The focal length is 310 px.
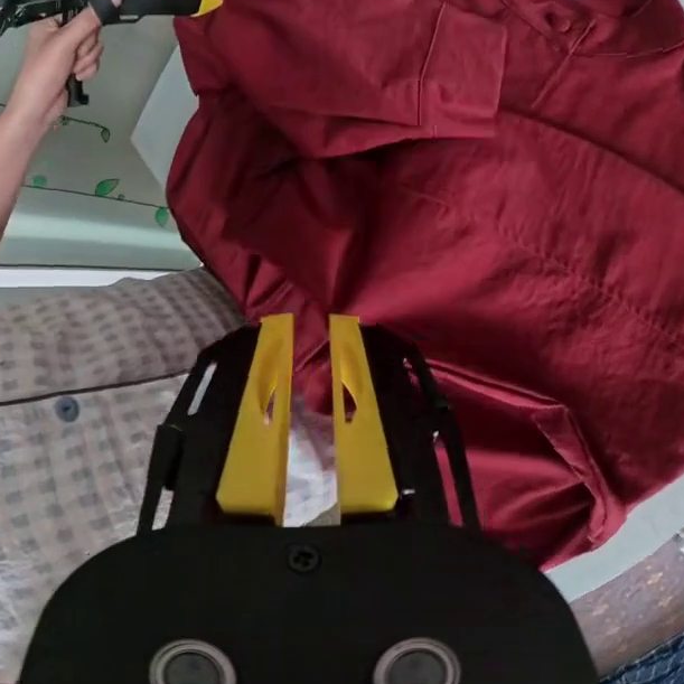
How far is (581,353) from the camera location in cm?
17.8

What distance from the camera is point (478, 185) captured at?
17.6 cm

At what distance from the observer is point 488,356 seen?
0.207 m

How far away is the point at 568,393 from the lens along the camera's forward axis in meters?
0.184

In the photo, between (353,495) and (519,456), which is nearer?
(353,495)

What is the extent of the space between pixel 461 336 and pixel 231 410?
0.590ft

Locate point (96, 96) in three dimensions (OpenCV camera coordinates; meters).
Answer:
(-0.538, -0.544, 0.415)

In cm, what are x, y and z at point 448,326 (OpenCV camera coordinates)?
(7.6, -1.0, 21.8)

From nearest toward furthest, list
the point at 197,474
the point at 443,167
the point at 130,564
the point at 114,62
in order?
1. the point at 130,564
2. the point at 197,474
3. the point at 443,167
4. the point at 114,62

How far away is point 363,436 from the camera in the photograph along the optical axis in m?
0.077

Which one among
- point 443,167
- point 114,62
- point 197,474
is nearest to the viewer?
point 197,474

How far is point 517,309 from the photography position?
0.642ft

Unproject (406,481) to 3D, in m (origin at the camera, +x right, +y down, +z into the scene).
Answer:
(0.015, 0.032, 0.067)

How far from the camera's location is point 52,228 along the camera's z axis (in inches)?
21.89

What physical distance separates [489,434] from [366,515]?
18.7cm

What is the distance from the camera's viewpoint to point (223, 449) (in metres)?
0.070

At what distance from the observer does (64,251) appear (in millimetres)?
621

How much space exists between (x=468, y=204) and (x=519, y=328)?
3.51 inches

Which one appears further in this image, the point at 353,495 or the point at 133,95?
the point at 133,95

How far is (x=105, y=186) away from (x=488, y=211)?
0.872 m

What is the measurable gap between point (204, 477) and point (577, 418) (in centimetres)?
22.6

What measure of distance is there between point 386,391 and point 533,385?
16.1 cm
